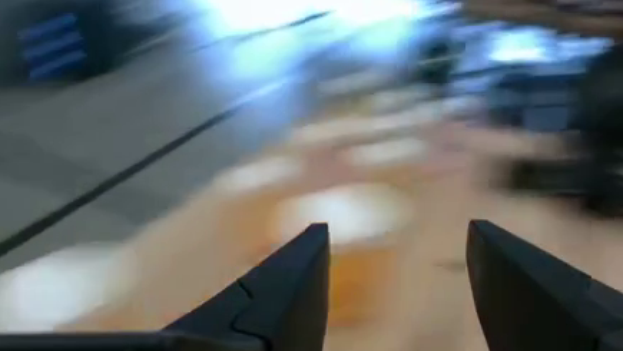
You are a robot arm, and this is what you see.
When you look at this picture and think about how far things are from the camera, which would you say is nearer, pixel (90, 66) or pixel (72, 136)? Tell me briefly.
Pixel (72, 136) is closer.
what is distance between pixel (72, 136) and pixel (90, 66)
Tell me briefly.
They're about 0.91 meters apart.
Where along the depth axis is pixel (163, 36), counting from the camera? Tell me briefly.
The depth is 3.80 meters.
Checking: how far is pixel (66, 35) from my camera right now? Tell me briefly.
Estimated at 3.07 meters.
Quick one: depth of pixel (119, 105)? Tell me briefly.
Around 2.79 meters.
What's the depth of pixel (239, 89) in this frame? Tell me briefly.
The depth is 3.00 meters.
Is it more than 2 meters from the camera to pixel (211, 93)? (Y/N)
Y
